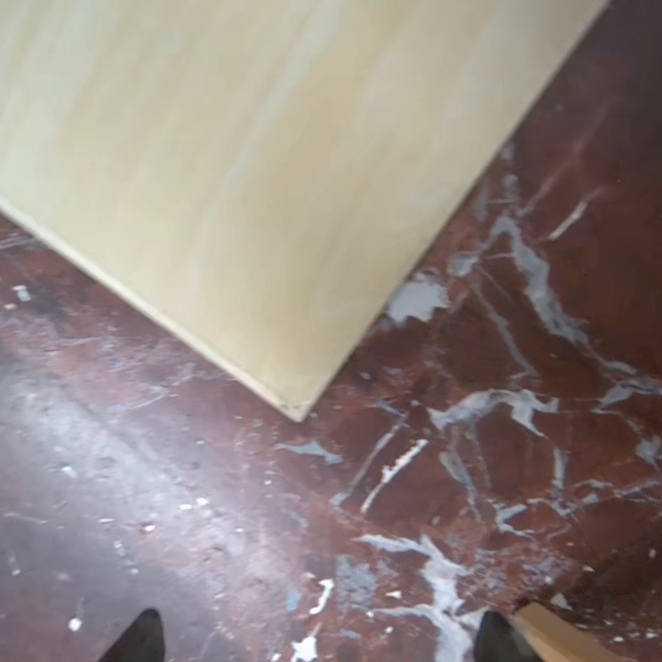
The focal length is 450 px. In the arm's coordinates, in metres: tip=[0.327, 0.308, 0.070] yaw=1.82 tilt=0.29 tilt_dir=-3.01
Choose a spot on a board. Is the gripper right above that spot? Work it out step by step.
Board: pixel (239, 134)
Where the gripper would land: (313, 498)
Error right in the image ≈ -0.020 m
Error up in the image ≈ 0.104 m
Image right, in the arm's axes = (cos(yaw), sin(yaw)) = (cos(1.82), sin(1.82)) = (-0.247, 0.969)
Image up, in the arm's axes = (-sin(yaw), cos(yaw)) = (-0.969, -0.247)
Move = error right × image right + error up × image up = -0.020 × (-0.247, 0.969) + 0.104 × (-0.969, -0.247) = (-0.096, -0.045) m
Target = tip + move = (0.327, 0.308) + (-0.096, -0.045) = (0.231, 0.263) m
Distance to move = √((-0.096)² + (-0.045)²) = 0.106 m
Lined up (within 0.02 m)? 0.106 ≥ 0.02, so no
